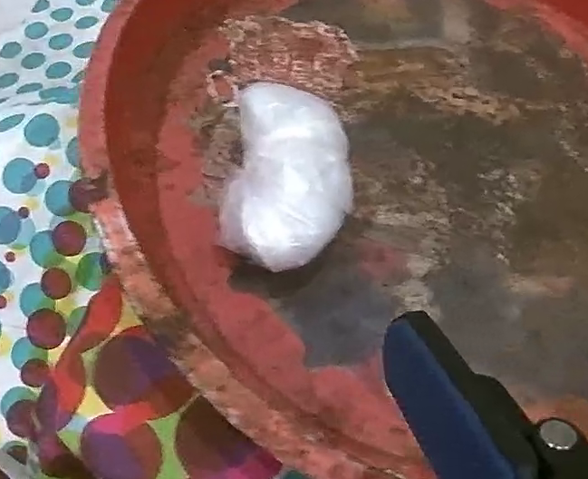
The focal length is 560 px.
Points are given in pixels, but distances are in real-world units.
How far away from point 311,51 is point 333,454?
0.641ft

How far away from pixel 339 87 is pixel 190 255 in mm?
110

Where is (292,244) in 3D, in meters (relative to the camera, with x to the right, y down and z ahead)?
(-0.001, 0.002, 0.173)

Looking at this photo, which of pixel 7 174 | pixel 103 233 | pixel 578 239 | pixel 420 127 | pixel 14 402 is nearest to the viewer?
pixel 103 233

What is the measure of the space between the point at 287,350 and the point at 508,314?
0.086m

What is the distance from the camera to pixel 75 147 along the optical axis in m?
0.340

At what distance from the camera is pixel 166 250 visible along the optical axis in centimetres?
19.6

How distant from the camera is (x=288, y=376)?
7.09 inches

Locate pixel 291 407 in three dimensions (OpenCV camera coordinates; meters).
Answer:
(0.001, 0.054, 0.175)

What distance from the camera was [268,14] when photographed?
27.6 cm

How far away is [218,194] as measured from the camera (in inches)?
8.42

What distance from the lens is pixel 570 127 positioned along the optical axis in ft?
0.844

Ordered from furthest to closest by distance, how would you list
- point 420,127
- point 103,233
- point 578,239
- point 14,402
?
point 14,402, point 420,127, point 578,239, point 103,233

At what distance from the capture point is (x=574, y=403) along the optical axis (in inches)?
7.26

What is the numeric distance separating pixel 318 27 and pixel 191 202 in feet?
0.415

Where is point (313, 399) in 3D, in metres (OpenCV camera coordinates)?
(0.008, 0.052, 0.177)

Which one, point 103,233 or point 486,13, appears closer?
point 103,233

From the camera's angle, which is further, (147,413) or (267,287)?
(267,287)

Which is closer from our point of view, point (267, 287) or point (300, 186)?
point (300, 186)

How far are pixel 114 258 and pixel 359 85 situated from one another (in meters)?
0.152

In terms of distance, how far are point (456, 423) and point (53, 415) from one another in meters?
0.137

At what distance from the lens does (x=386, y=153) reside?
0.235 metres

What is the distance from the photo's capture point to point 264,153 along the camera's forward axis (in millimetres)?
180
